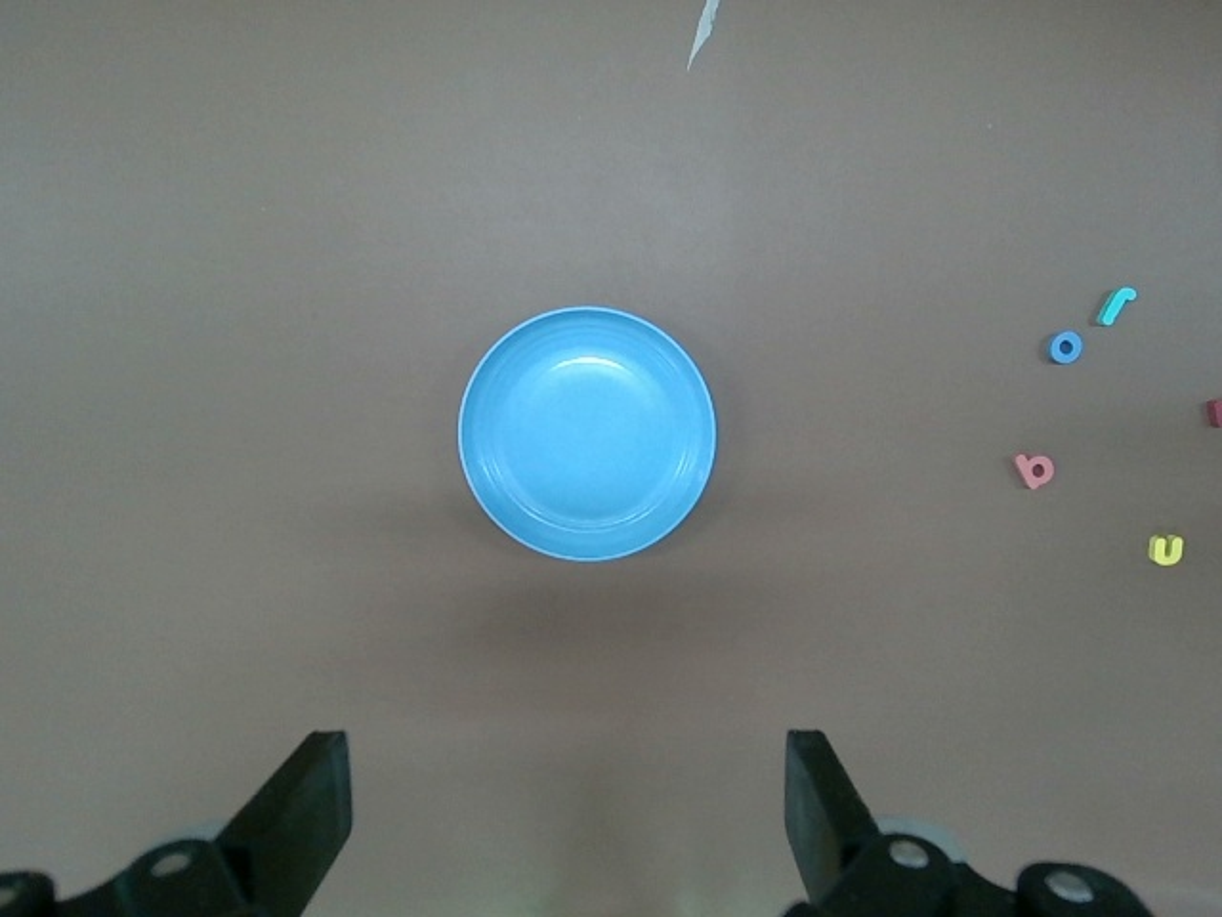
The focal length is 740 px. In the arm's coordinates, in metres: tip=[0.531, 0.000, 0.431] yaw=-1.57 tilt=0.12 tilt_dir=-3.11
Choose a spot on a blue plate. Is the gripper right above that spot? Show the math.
Blue plate: at (587, 425)
Where the gripper would land: (601, 431)
Gap right in the image ≈ -0.012 m
Gap up in the image ≈ 0.006 m
Image right, in the arm's axes = (cos(yaw), sin(yaw)) = (cos(-1.57), sin(-1.57)) = (0.001, -1.000)
Image up, in the arm's axes = (-sin(yaw), cos(yaw)) = (1.000, 0.001)
Move = gap right × image right + gap up × image up = -0.012 × (0.001, -1.000) + 0.006 × (1.000, 0.001) = (0.006, 0.012) m
New position = tip + move = (0.531, 0.000) + (0.006, 0.012) = (0.537, 0.012) m
Length of the move = √(0.006² + 0.012²) = 0.013 m
Lined up (within 0.02 m)? 0.013 < 0.02, so yes
